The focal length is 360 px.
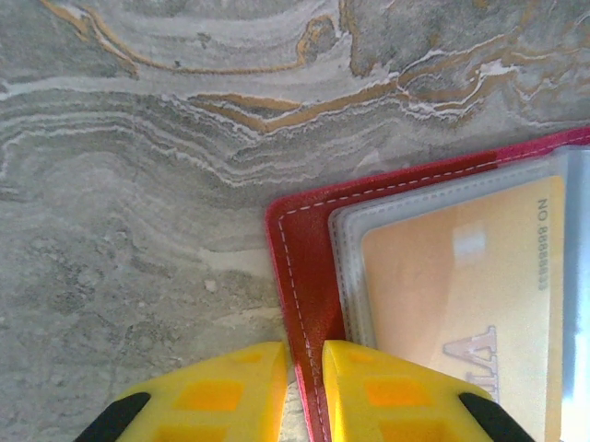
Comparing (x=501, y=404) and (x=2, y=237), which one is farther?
(x=501, y=404)

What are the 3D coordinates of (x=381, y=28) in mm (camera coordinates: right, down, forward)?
(17, -41, 76)

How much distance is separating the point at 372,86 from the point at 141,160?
5.1 centimetres

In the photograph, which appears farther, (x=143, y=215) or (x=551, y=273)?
(x=551, y=273)

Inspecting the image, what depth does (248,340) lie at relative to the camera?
0.087 metres

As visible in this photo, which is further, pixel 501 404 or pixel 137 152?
pixel 501 404

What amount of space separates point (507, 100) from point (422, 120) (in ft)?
0.082

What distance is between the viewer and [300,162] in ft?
0.259

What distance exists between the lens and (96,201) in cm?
6.9

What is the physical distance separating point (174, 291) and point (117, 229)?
18 mm

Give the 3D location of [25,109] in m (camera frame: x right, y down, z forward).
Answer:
(-0.048, -0.020, 0.062)

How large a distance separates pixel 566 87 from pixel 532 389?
0.284ft

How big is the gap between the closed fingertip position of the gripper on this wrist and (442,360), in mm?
36

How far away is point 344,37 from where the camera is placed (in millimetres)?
75

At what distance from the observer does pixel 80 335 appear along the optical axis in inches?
2.96

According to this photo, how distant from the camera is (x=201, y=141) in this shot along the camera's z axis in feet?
0.236

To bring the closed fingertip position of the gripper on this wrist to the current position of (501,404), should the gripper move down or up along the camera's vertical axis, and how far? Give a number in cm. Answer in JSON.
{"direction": "down", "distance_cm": 1.8}

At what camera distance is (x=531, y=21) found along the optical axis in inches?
3.39

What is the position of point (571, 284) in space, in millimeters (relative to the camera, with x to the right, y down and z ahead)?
(80, 18, 105)

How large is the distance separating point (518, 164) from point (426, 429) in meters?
0.069

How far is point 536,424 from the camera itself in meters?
0.112

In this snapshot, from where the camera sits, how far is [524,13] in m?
0.085

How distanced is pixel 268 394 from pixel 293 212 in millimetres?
37

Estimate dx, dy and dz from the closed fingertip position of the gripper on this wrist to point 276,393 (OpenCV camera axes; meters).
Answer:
(-0.006, 0.001, -0.017)

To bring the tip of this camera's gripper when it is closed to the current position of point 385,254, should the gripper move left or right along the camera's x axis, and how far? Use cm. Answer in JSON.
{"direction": "right", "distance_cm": 1.8}
